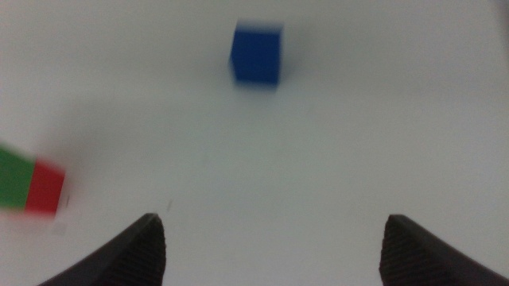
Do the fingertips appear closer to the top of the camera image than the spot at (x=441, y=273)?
Yes.
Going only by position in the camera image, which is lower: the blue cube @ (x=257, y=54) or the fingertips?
The fingertips.
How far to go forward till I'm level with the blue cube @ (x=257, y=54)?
27.5 cm.
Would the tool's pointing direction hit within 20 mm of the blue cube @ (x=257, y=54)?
No.
